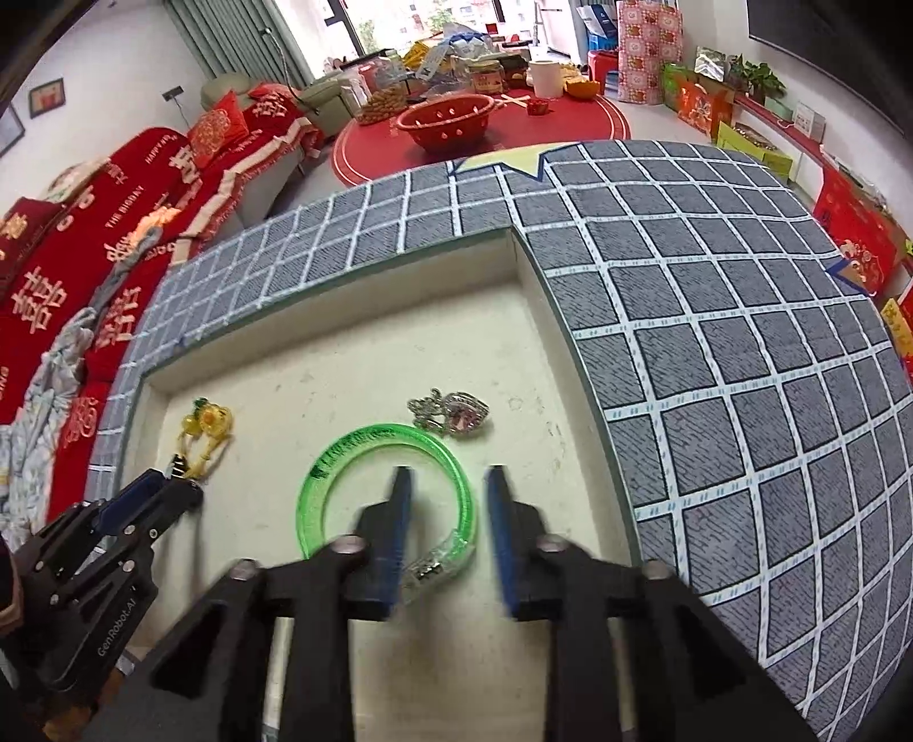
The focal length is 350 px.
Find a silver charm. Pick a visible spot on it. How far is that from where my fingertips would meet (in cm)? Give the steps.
Where the fingertips would meet: at (449, 486), depth: about 12.9 cm
Silver charm: at (461, 410), depth: about 13.9 cm
Forward = object depth - fingertip depth = 13.9 - 12.9 = 1.0 cm
Right of the fingertips: about 0.5 cm
Down from the fingertips: about -2.8 cm
Distance = sqrt(forward^2 + right^2 + down^2) = sqrt(1.0^2 + 0.5^2 + (-2.8)^2) = 3.0 cm
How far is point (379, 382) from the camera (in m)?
0.169
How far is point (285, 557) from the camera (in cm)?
13.8
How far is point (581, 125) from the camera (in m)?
0.484
